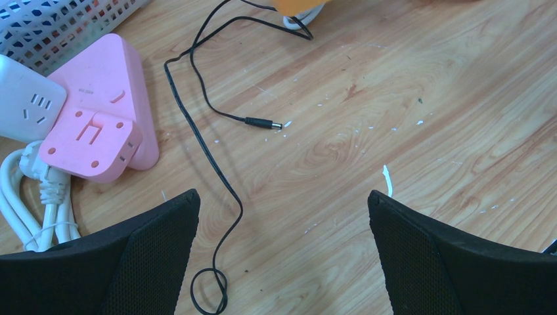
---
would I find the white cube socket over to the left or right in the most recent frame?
left
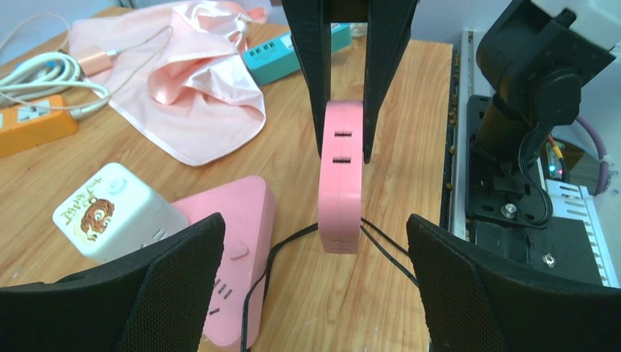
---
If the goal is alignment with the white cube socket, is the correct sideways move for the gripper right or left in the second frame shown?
left
